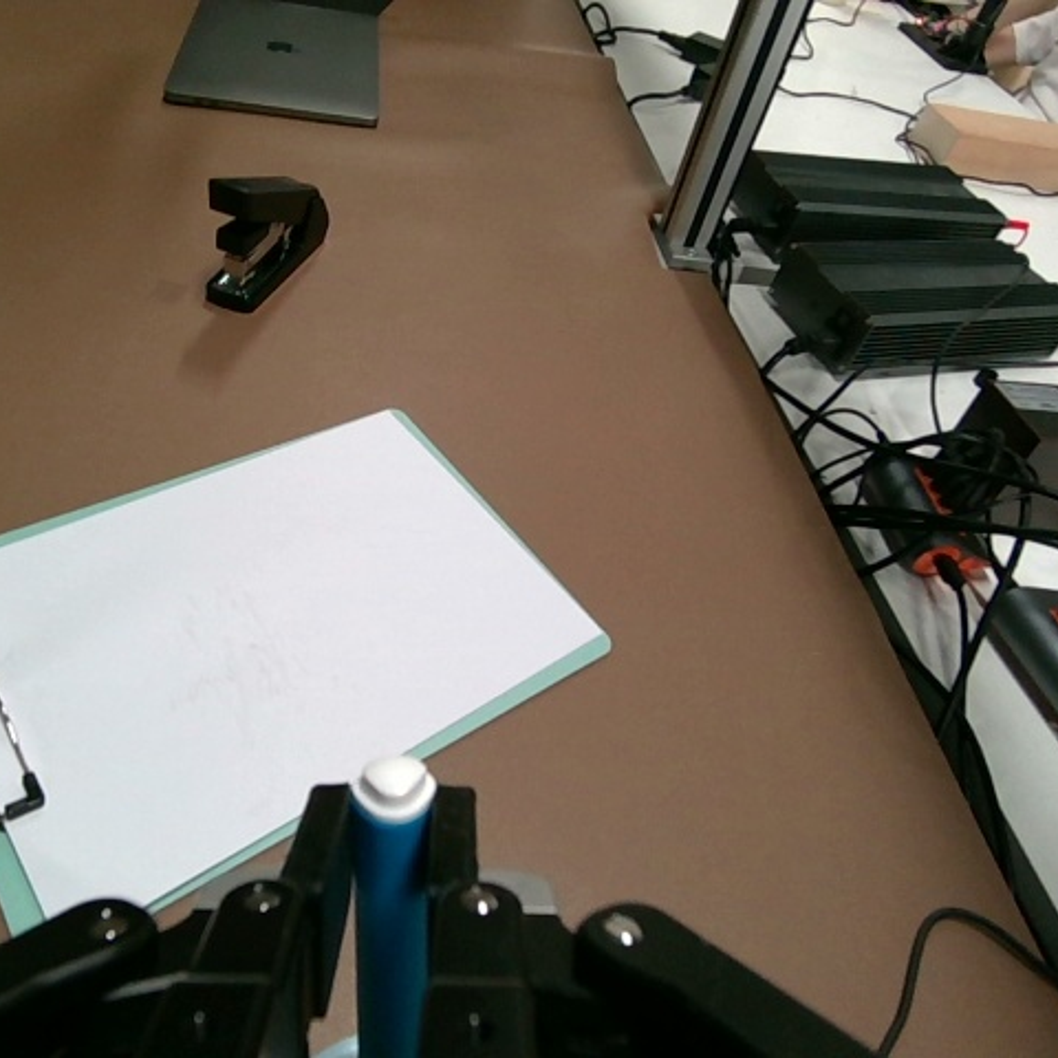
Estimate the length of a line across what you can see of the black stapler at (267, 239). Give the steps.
Real size ≈ 8.3 cm
Endpoints: (266, 297), (269, 178)
Apparent size = √((269 - 266)² + (297 - 178)²) = 119 px
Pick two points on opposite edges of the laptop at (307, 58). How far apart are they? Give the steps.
Real size ≈ 21.3 cm
Endpoints: (179, 51), (377, 63)
Apparent size = √((377 - 179)² + (63 - 51)²) = 198 px
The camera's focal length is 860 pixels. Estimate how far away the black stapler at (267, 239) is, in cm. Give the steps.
Distance = focal length · real size / apparent size = 860 · 8.3 / 119 = 60.0 cm
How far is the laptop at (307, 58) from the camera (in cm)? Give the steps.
Distance = focal length · real size / apparent size = 860 · 21.3 / 198 = 92.5 cm
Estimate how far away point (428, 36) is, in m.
1.08
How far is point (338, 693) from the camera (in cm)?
42.0
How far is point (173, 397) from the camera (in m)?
0.55
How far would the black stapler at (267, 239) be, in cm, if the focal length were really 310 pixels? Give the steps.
Distance = focal length · real size / apparent size = 310 · 8.3 / 119 = 21.6 cm
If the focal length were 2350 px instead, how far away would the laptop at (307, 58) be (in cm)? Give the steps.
Distance = focal length · real size / apparent size = 2350 · 21.3 / 198 = 252.8 cm
